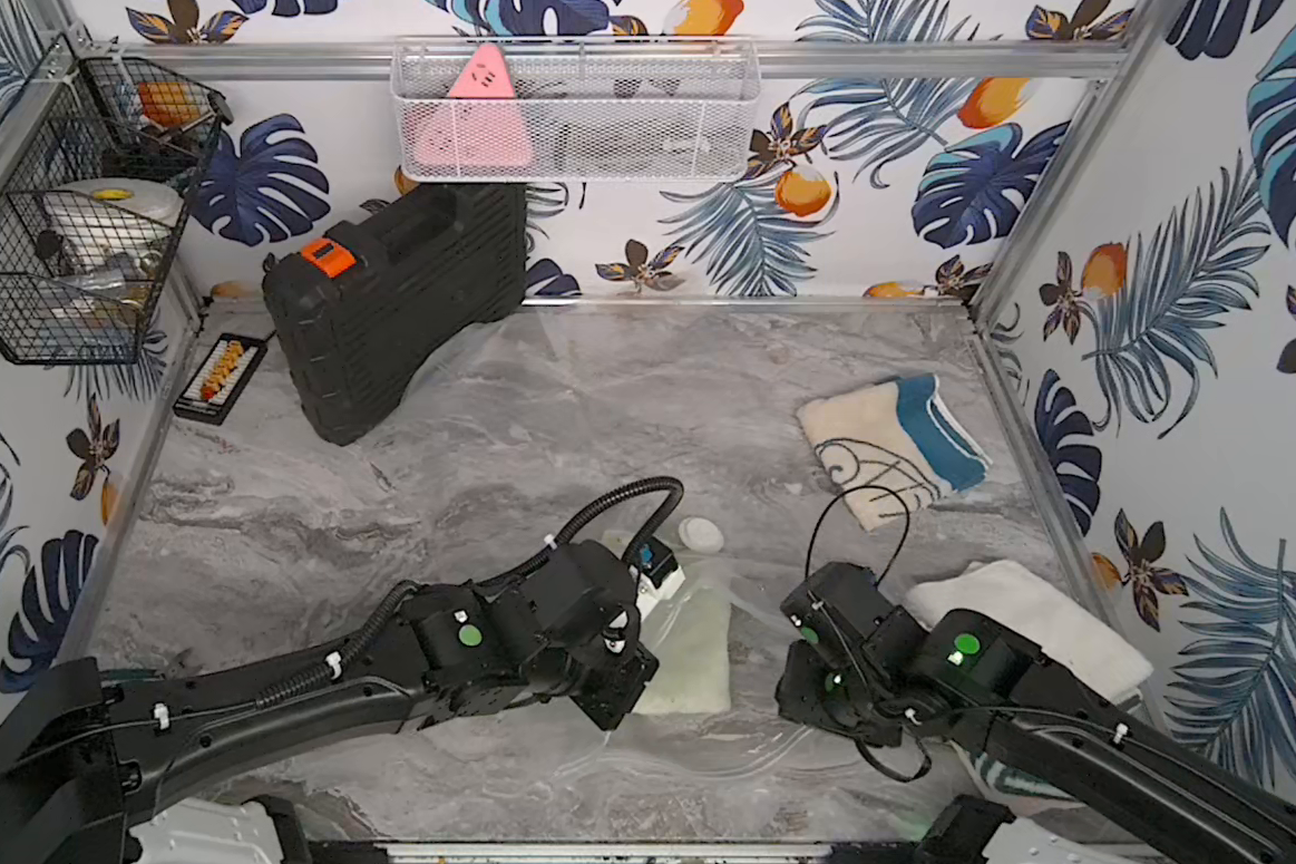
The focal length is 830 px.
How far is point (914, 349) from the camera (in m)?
1.19
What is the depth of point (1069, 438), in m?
1.07
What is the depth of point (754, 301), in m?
1.29
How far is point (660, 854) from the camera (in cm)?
78.7
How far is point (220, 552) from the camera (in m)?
0.98
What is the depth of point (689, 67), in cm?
94.0
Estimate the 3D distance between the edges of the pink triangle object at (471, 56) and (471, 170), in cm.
11.9
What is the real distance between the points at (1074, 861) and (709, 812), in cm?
31.4
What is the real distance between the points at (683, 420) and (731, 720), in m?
0.40
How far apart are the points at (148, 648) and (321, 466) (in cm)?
28.2
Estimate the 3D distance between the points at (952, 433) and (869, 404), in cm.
11.0
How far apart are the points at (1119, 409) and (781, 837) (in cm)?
63.5
